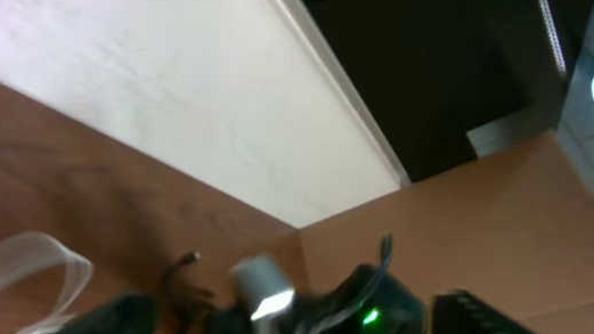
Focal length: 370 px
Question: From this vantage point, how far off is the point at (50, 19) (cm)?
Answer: 43.0 cm

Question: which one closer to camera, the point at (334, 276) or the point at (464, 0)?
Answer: the point at (464, 0)

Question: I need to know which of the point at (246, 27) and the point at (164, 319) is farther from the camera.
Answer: the point at (164, 319)

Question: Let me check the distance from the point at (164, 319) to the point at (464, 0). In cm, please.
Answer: 79.9 cm

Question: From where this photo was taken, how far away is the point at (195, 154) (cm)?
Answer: 72.5 cm

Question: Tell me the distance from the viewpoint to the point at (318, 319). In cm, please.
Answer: 25.8 cm

